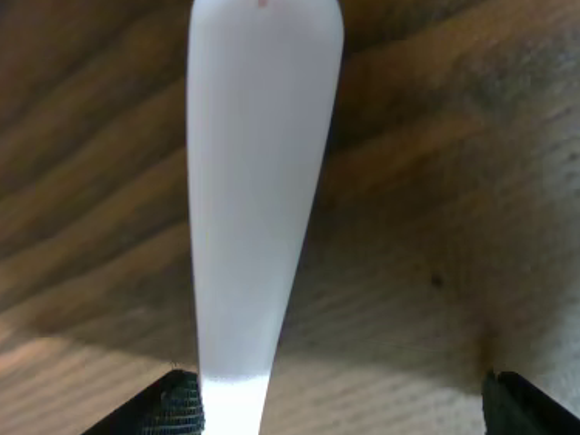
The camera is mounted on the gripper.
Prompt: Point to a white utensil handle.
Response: (257, 174)

